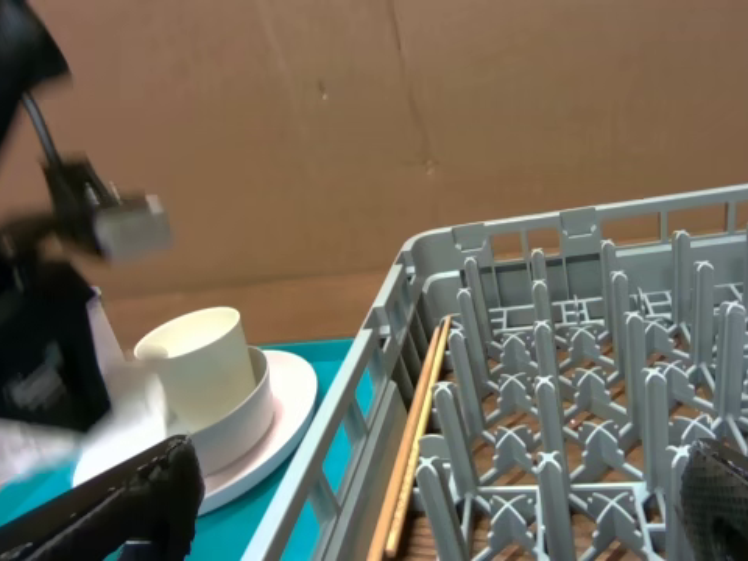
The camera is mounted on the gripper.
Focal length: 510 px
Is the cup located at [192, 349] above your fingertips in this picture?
yes
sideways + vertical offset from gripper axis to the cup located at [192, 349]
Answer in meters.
left by 0.177 m, down by 0.123 m
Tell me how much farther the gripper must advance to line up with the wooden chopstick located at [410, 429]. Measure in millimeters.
192 mm
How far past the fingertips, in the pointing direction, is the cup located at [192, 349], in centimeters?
23.1 cm
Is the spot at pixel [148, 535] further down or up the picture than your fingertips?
down
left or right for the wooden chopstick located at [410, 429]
left
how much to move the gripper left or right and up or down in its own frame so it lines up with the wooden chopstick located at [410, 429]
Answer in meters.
left by 0.021 m, down by 0.159 m
